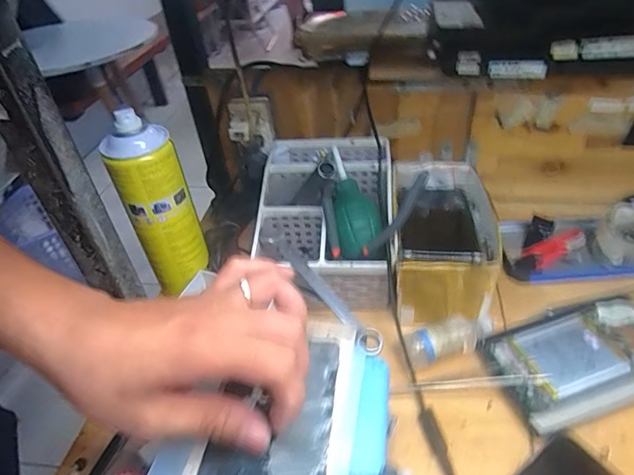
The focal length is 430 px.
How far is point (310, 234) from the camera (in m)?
0.469
